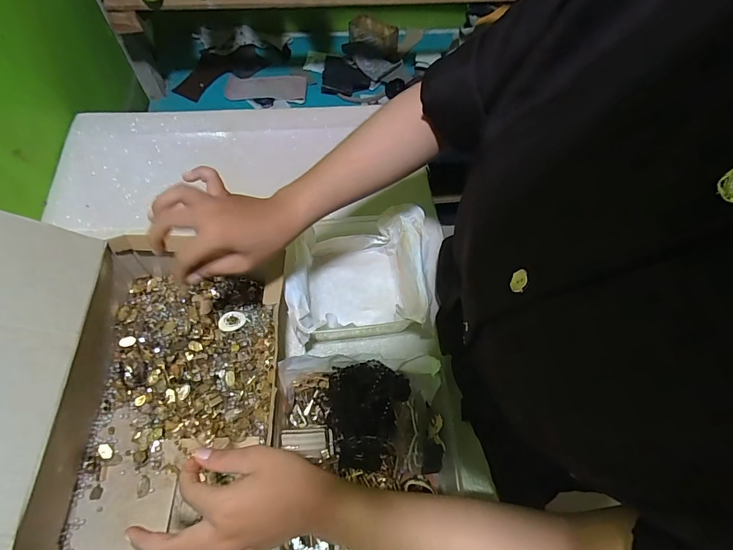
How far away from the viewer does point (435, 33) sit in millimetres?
1042

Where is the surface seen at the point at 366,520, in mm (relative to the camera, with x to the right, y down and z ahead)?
(0, 183, 288)

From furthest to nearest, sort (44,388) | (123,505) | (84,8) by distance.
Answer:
1. (84,8)
2. (123,505)
3. (44,388)

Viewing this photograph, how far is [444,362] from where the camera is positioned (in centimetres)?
44.1

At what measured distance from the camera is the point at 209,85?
92.8 centimetres

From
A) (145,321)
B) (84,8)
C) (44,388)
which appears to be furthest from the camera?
(84,8)

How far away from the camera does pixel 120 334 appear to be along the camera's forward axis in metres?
0.482

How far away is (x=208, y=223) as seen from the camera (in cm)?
34.7

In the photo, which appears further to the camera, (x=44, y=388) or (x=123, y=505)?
(x=123, y=505)

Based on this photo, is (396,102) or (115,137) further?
(115,137)

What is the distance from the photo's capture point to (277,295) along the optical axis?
17.31 inches

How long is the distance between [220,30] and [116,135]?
509 mm

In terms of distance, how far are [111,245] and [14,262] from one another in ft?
0.289

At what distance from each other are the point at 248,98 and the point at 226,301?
0.596 m

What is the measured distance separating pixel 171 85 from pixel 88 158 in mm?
376

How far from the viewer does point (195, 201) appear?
1.138 feet

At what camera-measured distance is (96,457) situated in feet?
1.416

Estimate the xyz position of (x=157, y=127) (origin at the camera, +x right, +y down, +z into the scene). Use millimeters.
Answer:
(-354, -250, 655)

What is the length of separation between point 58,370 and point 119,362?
10.5 centimetres

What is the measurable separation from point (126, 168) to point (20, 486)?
1.563 feet

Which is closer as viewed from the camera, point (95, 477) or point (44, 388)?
point (44, 388)

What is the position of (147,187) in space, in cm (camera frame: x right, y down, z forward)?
(-35.5, -14.1, 62.7)

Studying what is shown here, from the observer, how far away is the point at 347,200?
396 millimetres
